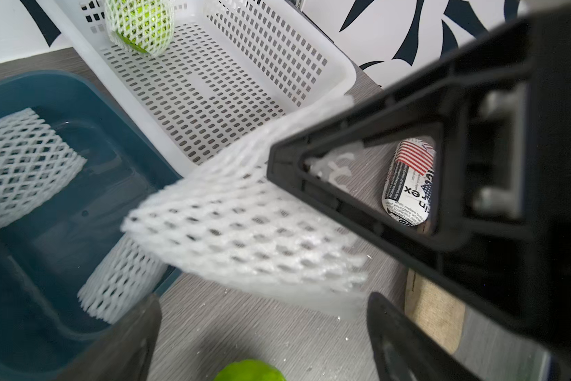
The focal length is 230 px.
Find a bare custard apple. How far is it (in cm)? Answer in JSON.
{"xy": [250, 375], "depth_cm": 17.9}
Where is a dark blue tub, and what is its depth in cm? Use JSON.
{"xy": [68, 235], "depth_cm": 22.8}
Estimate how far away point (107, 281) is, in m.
0.19
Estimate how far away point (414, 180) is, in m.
0.34
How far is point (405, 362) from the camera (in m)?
0.07
